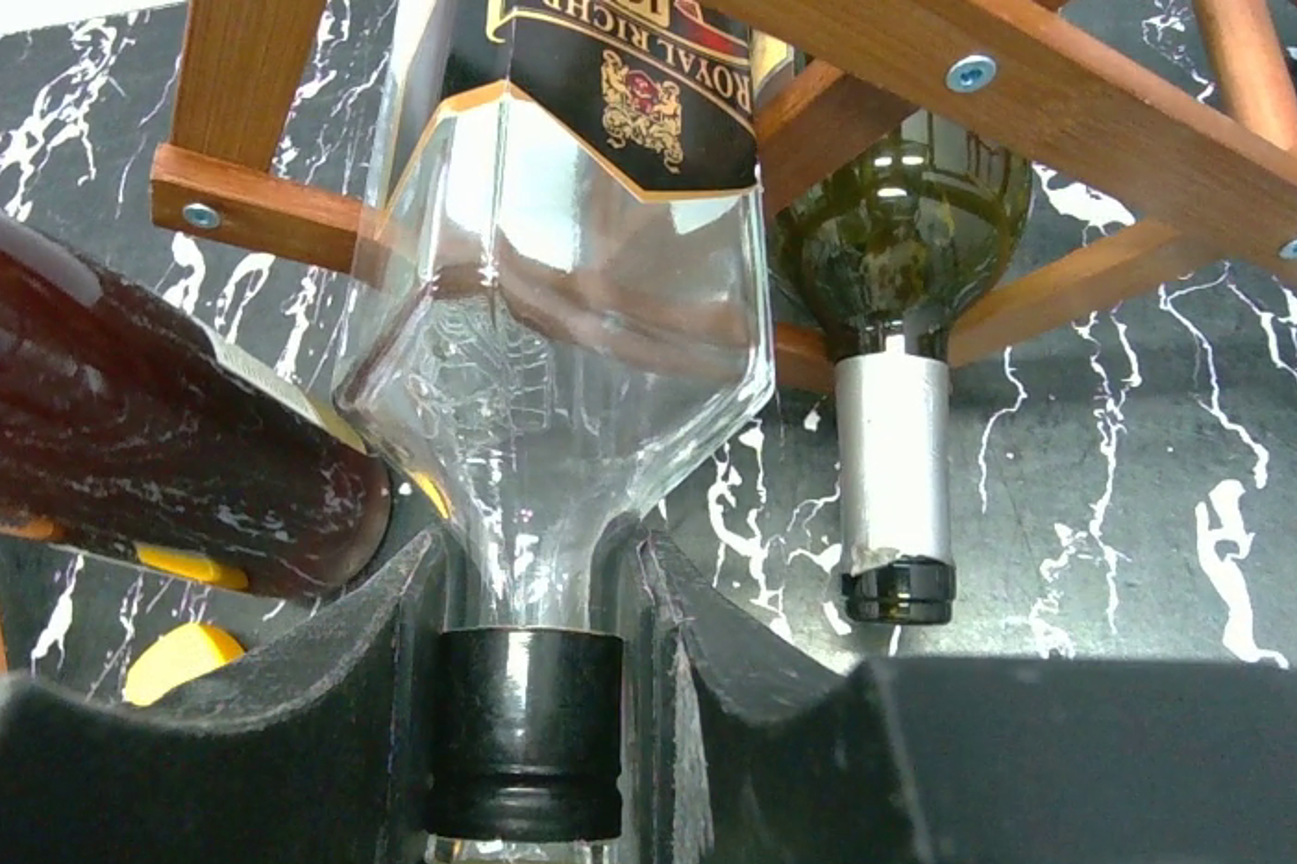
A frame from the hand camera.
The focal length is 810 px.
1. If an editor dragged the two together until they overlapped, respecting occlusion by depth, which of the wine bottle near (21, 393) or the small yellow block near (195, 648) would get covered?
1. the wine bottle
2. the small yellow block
2.
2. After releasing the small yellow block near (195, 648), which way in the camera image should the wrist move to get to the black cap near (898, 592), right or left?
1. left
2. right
2.
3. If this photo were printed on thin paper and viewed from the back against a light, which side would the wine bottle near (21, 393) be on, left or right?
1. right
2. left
1.
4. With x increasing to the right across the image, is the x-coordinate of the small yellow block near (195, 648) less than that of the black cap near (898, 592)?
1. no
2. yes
2.
